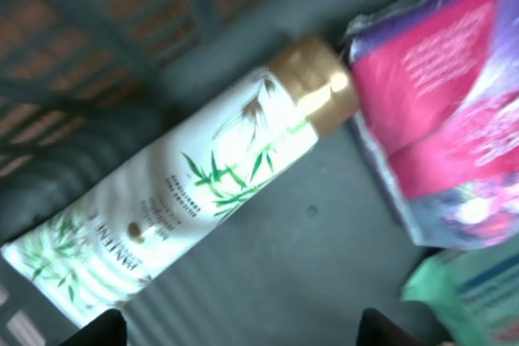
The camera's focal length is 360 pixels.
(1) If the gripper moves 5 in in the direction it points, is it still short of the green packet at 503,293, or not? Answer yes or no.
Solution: no
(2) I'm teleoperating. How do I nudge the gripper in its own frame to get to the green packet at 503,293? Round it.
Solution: 15 cm right, 6 cm down and 8 cm forward
